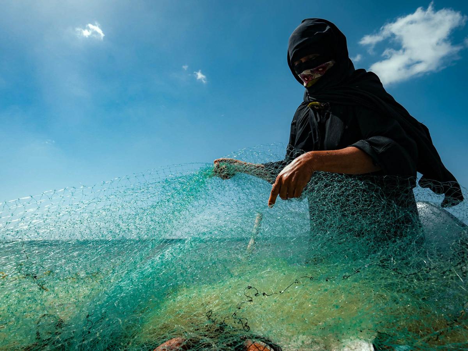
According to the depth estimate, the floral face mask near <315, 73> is 1.161 meters from the camera.
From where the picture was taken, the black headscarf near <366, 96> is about 1.068 meters away.
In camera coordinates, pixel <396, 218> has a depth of 0.922 meters.
